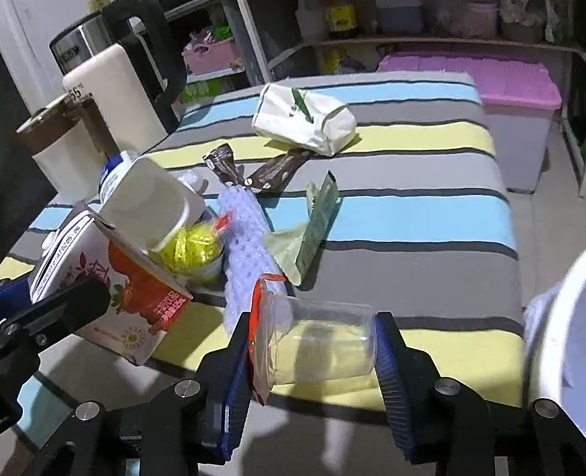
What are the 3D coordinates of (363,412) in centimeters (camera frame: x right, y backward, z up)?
(3.1, -13.9, -7.9)

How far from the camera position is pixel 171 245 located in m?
0.200

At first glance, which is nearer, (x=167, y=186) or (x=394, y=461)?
(x=394, y=461)

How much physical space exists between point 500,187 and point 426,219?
7.0 centimetres

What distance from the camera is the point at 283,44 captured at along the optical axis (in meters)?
1.076

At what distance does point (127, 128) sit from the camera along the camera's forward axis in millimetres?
415

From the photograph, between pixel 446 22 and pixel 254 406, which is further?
pixel 446 22

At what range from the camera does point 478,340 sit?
0.144 metres

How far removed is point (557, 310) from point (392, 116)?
0.245 m

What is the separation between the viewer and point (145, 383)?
180 millimetres

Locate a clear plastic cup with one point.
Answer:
(321, 343)

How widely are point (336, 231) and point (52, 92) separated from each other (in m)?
1.423

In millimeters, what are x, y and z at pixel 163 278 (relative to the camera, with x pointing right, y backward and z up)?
(-65, -162, -20)

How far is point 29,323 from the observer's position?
0.334 ft

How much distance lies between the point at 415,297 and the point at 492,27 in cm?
108.2

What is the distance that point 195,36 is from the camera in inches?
40.96

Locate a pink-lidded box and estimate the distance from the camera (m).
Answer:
(511, 87), 0.684 m

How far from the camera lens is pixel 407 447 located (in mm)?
65

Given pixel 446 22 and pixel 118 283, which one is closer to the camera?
pixel 118 283
